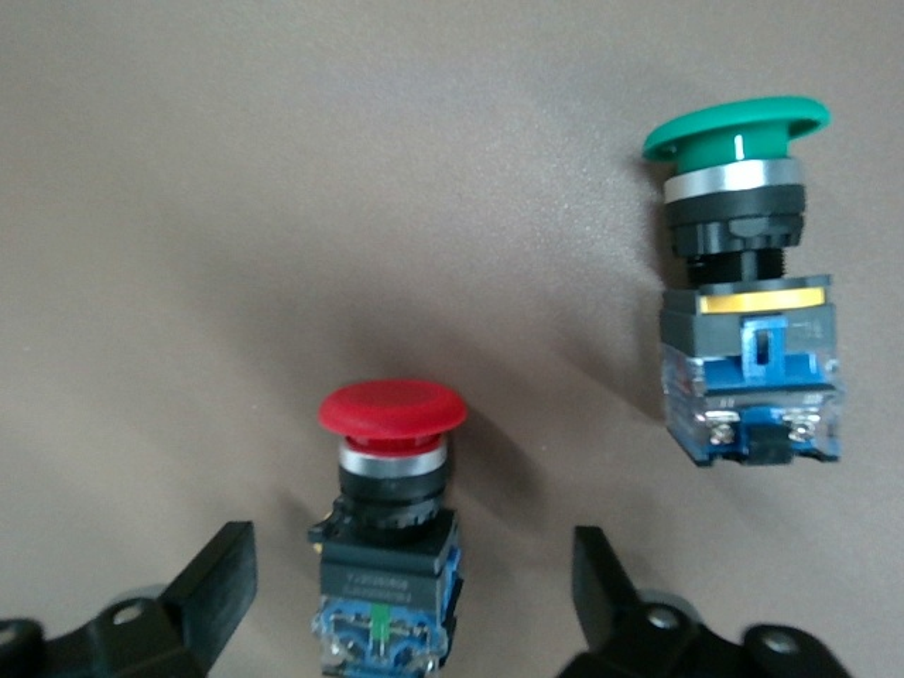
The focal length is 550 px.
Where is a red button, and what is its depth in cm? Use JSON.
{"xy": [393, 417], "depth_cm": 13.5}
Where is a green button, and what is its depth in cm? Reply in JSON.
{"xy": [754, 127], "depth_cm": 11.5}
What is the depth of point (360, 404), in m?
0.14
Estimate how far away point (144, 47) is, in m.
0.17
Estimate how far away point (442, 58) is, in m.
0.15
